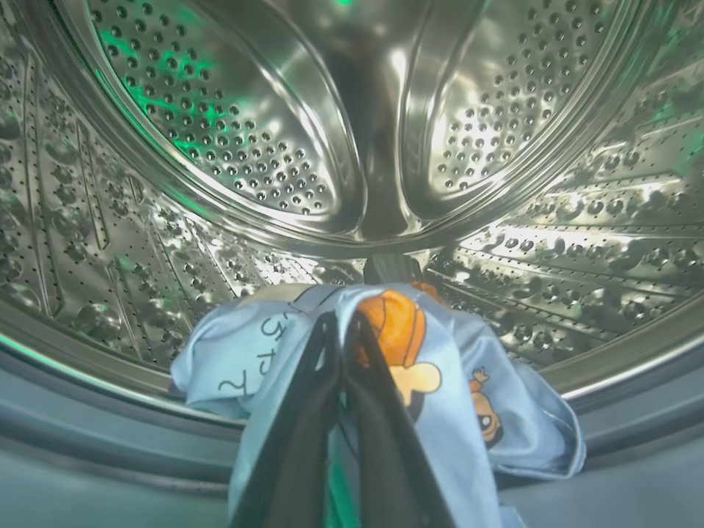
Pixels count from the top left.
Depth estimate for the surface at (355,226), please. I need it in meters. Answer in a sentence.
The surface at (355,226) has a depth from the camera of 0.411 m.
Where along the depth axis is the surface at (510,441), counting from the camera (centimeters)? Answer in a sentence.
The surface at (510,441) sits 12.2 cm from the camera.
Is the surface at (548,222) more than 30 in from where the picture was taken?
no
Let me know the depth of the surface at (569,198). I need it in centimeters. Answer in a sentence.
The estimated depth of the surface at (569,198) from the camera is 32.2 cm.
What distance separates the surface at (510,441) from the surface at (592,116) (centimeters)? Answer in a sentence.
As the crow flies, the surface at (510,441) to the surface at (592,116) is 32.4 cm.
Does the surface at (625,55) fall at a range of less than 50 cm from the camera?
yes
